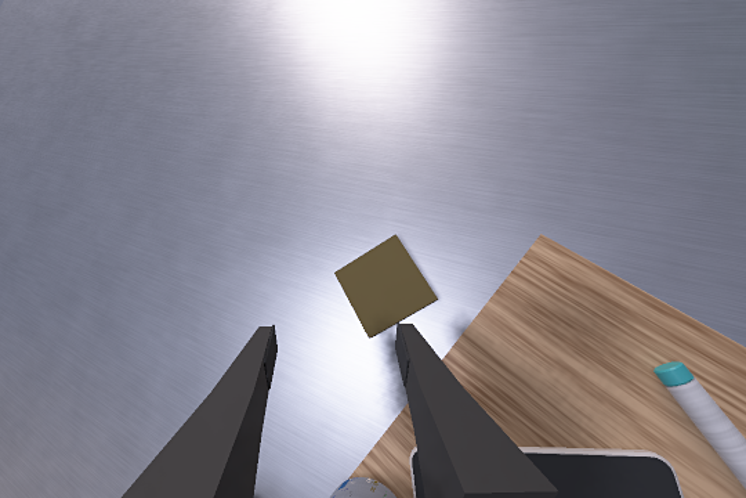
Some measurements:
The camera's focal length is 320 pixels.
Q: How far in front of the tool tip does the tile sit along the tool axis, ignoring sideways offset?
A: Roughly 11 cm
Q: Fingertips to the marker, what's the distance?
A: Roughly 23 cm
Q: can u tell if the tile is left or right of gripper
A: Right
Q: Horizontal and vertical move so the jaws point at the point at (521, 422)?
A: Right 13 cm, then down 11 cm
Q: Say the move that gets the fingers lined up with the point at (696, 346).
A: Right 24 cm, then down 4 cm
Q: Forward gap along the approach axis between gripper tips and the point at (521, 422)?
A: Roughly 2 cm
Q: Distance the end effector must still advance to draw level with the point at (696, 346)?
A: Roughly 3 cm
